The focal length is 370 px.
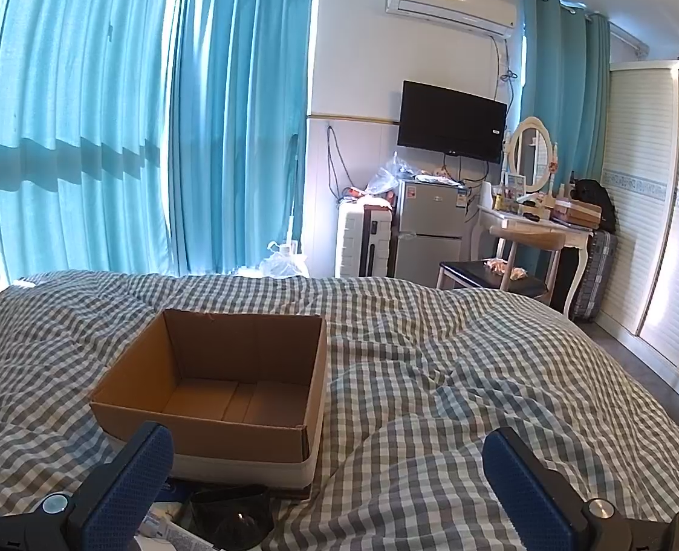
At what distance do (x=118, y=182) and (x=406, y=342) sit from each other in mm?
1662

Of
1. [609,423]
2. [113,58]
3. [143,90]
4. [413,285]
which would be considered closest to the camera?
[609,423]

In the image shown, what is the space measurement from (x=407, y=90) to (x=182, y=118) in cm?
144.9

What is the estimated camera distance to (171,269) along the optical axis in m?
2.436

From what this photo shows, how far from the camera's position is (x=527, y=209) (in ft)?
7.228

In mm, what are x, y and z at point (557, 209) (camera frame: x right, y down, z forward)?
(1486, -492, 2228)

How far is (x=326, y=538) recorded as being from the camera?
0.866 feet

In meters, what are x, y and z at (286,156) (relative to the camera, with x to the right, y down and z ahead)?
(-0.348, -0.799, 2.394)

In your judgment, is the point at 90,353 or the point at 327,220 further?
the point at 327,220

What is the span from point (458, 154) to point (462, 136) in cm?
13.4

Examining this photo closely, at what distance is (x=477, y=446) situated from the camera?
1.100 feet

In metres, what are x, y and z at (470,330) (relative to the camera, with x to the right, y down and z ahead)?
(0.249, 0.100, 0.675)

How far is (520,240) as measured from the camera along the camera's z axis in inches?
57.18

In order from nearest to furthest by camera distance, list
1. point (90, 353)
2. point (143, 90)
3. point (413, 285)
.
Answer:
point (90, 353)
point (413, 285)
point (143, 90)

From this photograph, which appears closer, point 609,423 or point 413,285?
point 609,423

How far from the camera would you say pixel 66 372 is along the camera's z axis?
401 mm

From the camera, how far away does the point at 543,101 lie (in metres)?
2.197

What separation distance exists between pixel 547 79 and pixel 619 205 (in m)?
1.060

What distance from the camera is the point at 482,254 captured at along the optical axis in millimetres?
2386

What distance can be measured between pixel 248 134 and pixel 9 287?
1.868 m

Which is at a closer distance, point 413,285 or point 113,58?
point 413,285

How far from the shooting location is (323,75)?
215.3 centimetres

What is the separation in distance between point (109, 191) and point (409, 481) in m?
1.791
